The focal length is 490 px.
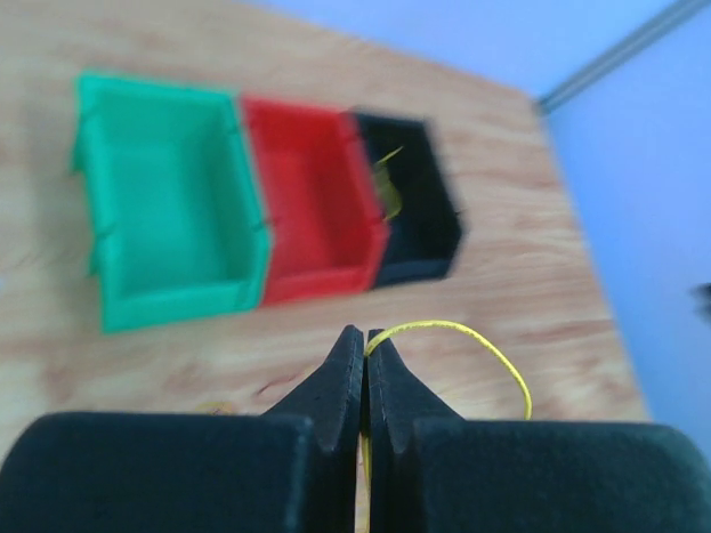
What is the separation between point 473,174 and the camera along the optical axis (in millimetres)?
720

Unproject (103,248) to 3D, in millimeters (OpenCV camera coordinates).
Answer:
(-163, -12, 322)

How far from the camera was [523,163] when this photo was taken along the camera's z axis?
0.81m

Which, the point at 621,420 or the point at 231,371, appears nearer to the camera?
the point at 231,371

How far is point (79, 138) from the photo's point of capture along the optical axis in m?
0.37

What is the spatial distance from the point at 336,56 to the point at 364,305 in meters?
0.34

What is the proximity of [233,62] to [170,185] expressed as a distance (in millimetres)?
182

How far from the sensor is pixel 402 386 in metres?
0.09

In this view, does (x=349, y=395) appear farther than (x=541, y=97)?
No

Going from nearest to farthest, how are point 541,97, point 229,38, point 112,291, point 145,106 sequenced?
point 112,291 < point 145,106 < point 229,38 < point 541,97

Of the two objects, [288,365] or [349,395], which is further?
[288,365]

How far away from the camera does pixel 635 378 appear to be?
77.5 centimetres

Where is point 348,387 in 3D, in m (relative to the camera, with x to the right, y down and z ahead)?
(-0.001, 0.023, 0.092)

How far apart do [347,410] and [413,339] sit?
1.545 feet

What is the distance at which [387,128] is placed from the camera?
0.55m

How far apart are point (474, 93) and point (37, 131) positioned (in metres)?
0.63

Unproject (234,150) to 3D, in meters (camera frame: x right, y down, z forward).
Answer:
(-0.099, -0.096, 0.410)

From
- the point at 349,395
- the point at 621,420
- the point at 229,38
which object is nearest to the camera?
the point at 349,395

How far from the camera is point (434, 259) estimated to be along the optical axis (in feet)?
1.78

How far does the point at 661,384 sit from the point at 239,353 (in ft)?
2.42

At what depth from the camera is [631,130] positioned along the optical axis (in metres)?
0.84

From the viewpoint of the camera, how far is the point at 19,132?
1.292 ft

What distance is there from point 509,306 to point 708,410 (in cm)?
40.5
